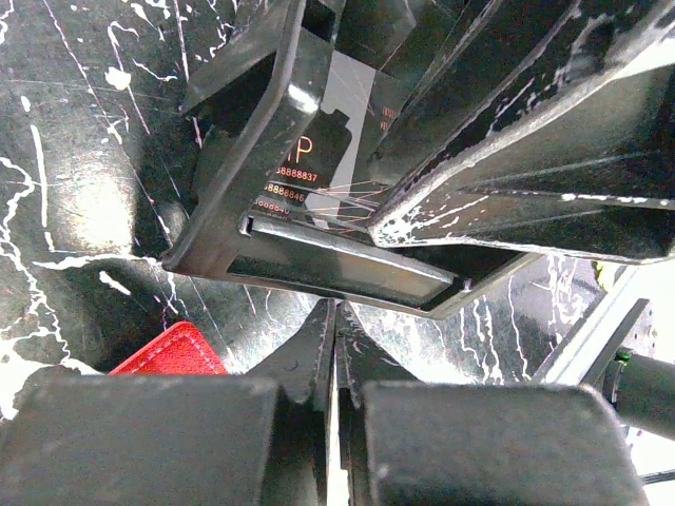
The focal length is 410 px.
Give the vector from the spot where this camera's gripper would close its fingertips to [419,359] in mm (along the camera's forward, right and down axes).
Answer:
(73, 45, 37)

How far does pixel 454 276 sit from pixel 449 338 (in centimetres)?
10.1

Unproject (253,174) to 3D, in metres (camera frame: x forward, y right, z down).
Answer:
(0.092, -0.019, -0.018)

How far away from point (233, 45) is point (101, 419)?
12.9 centimetres

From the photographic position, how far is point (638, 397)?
33.5 centimetres

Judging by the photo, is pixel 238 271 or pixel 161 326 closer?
pixel 238 271

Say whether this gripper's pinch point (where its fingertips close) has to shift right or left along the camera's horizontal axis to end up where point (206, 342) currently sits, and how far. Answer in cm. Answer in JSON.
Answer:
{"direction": "left", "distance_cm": 4.7}

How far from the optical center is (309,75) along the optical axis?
81 mm

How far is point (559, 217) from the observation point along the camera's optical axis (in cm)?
11.2

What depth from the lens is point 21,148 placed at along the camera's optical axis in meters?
0.12

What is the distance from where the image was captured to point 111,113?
0.13 metres

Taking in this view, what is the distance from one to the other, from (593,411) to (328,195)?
0.13 meters

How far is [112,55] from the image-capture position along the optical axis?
0.13 meters

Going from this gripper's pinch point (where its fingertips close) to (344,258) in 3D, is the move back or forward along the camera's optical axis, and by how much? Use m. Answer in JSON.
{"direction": "back", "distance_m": 0.022}

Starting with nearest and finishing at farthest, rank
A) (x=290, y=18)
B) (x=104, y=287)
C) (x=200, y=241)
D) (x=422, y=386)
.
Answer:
(x=422, y=386) → (x=290, y=18) → (x=200, y=241) → (x=104, y=287)

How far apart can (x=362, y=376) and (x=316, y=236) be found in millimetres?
52

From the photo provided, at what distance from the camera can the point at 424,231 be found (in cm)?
11.5

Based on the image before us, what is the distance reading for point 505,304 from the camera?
26.9 centimetres

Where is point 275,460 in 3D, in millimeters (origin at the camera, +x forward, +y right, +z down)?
(37, -6, 18)

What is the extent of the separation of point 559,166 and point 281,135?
0.06 meters

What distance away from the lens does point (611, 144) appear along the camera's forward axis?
0.09 metres

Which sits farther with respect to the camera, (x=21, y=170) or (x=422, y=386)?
(x=21, y=170)

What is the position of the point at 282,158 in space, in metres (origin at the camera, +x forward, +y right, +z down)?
(0.089, -0.012, -0.021)

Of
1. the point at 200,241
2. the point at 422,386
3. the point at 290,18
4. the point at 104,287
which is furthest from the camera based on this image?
the point at 104,287

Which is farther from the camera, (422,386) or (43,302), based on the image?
(43,302)

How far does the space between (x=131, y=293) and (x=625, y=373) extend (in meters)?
0.39

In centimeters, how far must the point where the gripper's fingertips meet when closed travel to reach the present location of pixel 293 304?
2.9
